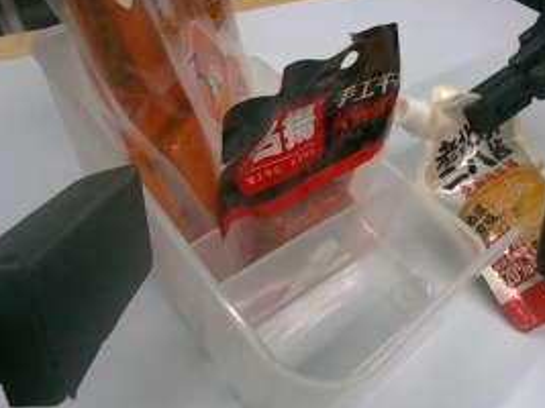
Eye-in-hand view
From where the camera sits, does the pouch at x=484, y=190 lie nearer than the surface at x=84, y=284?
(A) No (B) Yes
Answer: (A)
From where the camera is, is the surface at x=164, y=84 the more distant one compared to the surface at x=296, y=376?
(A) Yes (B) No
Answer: (A)
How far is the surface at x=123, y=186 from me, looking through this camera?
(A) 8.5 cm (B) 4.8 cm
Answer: (A)
